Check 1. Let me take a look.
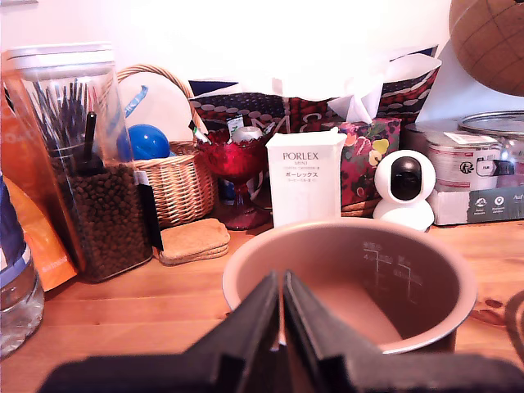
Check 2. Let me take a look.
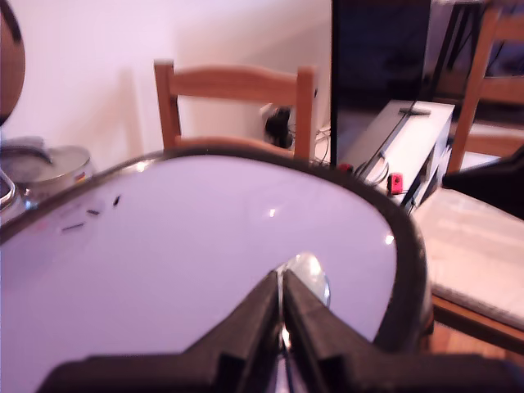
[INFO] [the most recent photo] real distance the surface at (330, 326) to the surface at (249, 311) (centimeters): 2.2
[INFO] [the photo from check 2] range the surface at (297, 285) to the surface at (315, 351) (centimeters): 3.7
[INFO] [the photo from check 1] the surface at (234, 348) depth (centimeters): 8.1
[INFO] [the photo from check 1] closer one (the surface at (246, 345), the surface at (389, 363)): surface at (389, 363)
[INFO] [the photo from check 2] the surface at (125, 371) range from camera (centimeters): 5.6
